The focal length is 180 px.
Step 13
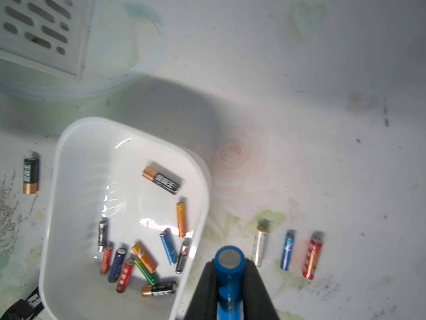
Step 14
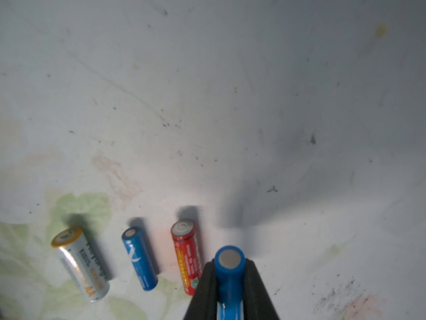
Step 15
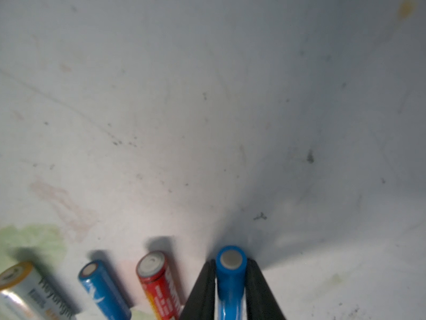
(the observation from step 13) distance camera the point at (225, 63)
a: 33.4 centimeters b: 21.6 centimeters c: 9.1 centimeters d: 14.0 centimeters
b: 21.6 centimeters
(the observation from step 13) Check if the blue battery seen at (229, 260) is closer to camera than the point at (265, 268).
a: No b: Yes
b: Yes
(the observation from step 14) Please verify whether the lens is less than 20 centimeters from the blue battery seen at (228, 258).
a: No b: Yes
b: Yes
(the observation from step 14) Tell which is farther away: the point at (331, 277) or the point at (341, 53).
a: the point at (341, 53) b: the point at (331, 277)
b: the point at (331, 277)
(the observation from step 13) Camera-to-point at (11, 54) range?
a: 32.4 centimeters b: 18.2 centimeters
b: 18.2 centimeters
